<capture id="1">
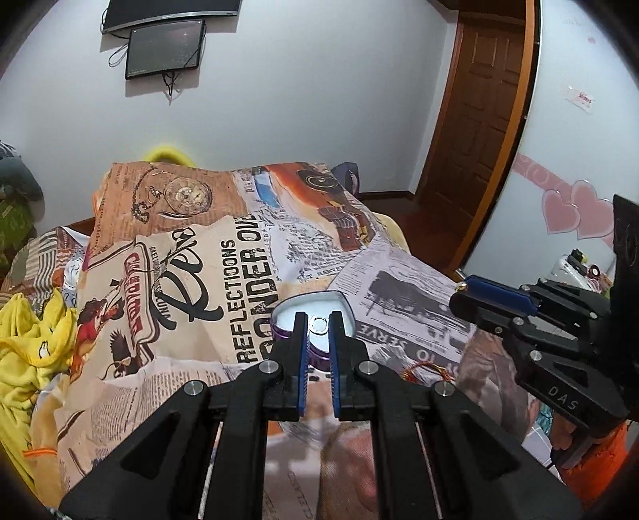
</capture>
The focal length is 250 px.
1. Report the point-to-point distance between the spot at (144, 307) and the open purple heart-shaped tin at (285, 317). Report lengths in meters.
0.184
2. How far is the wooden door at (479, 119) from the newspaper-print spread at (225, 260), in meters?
2.022
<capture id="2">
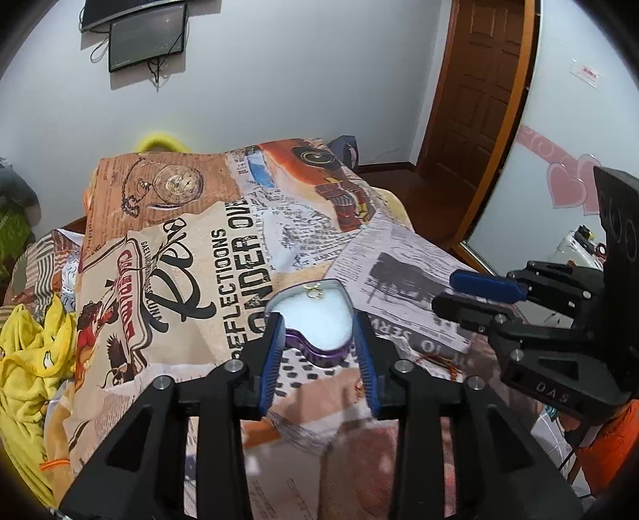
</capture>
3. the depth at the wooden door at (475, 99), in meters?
1.278
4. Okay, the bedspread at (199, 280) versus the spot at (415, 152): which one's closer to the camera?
bedspread at (199, 280)
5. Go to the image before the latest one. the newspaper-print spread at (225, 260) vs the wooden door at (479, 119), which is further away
wooden door
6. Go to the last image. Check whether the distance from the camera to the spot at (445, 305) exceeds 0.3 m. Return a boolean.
false
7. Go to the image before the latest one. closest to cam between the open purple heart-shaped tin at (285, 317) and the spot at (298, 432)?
spot at (298, 432)
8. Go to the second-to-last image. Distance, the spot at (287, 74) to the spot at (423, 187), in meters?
1.565
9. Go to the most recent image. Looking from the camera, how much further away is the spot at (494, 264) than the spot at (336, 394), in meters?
0.860
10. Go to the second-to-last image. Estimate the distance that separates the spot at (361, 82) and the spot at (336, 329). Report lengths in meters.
1.770
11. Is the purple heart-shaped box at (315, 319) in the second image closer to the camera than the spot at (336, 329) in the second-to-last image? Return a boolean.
false
